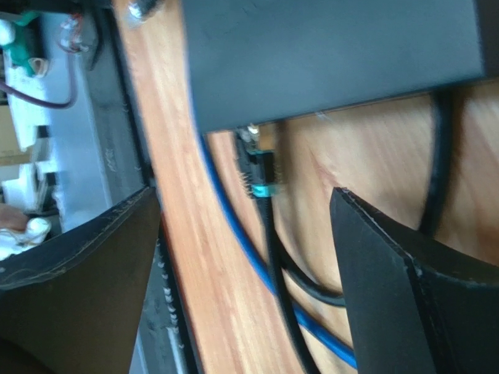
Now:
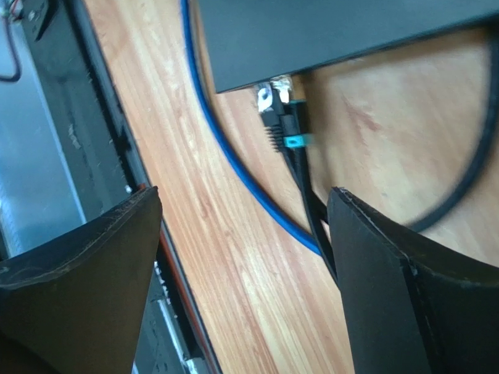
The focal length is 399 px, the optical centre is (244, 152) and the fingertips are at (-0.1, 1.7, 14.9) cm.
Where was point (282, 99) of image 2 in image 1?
[248, 148]
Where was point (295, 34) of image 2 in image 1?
[252, 88]
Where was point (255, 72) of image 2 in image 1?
[225, 119]
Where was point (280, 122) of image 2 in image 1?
[250, 170]
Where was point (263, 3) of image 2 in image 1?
[230, 55]
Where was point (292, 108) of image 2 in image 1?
[257, 158]
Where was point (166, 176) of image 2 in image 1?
[176, 209]
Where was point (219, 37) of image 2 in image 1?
[199, 83]
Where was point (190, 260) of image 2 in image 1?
[193, 295]
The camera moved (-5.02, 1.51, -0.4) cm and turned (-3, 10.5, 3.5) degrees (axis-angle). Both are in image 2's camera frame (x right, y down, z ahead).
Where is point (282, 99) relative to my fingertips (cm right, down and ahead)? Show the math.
Match in image 1: (248, 148)
Lens distortion: small
With the camera's turn undone = (248, 148) rotated by (3, -10.5, -3.5) degrees = (173, 129)
Parallax in x = 173 - 282 = -109 px
Pixels from centre = 173 - 244 = -71 px
Depth = (focal length · move right - pixels from centre · move ahead) / parallax = (399 · (-5.02) - (-71) · (-0.4)) / (-109) = (-2002.98 - 28.4) / (-109) = -2031.38 / (-109) = 18.6 cm
Right of the camera = (x - centre x) · depth / focal length = (282 - 244) · 18.6 / 399 = 1.8 cm
Down from the camera = (y - centre y) · depth / focal length = (99 - 152) · 18.6 / 399 = -2.5 cm
From the fingertips = (right, down, depth) - fingertips = (1.8, -2.5, 18.6) - (-0.1, 1.7, 14.9) = (1.9, -4.2, 3.7) cm
Between the fingers? no
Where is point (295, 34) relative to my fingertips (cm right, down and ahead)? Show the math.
Match in image 1: (252, 88)
Lens distortion: small
With the camera's turn undone = (252, 88) rotated by (3, -10.5, -3.5) degrees = (173, 67)
Parallax in x = 173 - 295 = -122 px
Pixels from centre = 173 - 244 = -71 px
Depth = (focal length · move right - pixels from centre · move ahead) / parallax = (399 · (-5.02) - (-71) · (-0.4)) / (-122) = (-2002.98 - 28.4) / (-122) = -2031.38 / (-122) = 16.7 cm
Right of the camera = (x - centre x) · depth / focal length = (295 - 244) · 16.7 / 399 = 2.1 cm
Down from the camera = (y - centre y) · depth / focal length = (34 - 152) · 16.7 / 399 = -4.9 cm
From the fingertips = (right, down, depth) - fingertips = (2.1, -4.9, 16.7) - (-0.1, 1.7, 14.9) = (2.2, -6.6, 1.8) cm
Between the fingers? no
